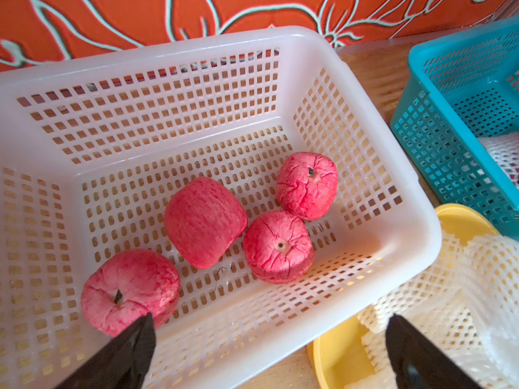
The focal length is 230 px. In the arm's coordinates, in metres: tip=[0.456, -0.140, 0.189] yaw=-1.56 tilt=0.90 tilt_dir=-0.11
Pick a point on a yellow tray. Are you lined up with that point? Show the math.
Yellow tray: at (337, 355)
Spot straight below the gripper: (252, 317)
Offset right in the image ~ 0.095 m
Offset up in the image ~ -0.036 m
Image right, in the arm's axes = (cos(yaw), sin(yaw)) = (cos(-1.56), sin(-1.56)) = (0.011, -1.000)
Image up, in the arm's axes = (-sin(yaw), cos(yaw)) = (1.000, 0.011)
Move = offset right * image right + offset up * image up = 0.095 * (0.011, -1.000) + (-0.036) * (1.000, 0.011) = (-0.035, -0.095) m
Target = tip + move = (0.456, -0.140) + (-0.035, -0.095) = (0.421, -0.235) m
Distance to move = sqrt((-0.035)**2 + (-0.095)**2) = 0.101 m
Lined up (within 0.02 m)? 0.101 >= 0.02, so no
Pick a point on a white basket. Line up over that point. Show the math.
White basket: at (69, 146)
Spot straight below the gripper: (252, 317)
Offset right in the image ~ -0.193 m
Offset up in the image ~ 0.151 m
Image right, in the arm's axes = (cos(yaw), sin(yaw)) = (cos(-1.56), sin(-1.56)) = (0.011, -1.000)
Image up, in the arm's axes = (-sin(yaw), cos(yaw)) = (1.000, 0.011)
Move = offset right * image right + offset up * image up = -0.193 * (0.011, -1.000) + 0.151 * (1.000, 0.011) = (0.149, 0.195) m
Target = tip + move = (0.456, -0.140) + (0.149, 0.195) = (0.605, 0.055) m
Distance to move = sqrt(0.149**2 + 0.195**2) = 0.245 m
Already lined up (within 0.02 m)? 0.245 >= 0.02, so no
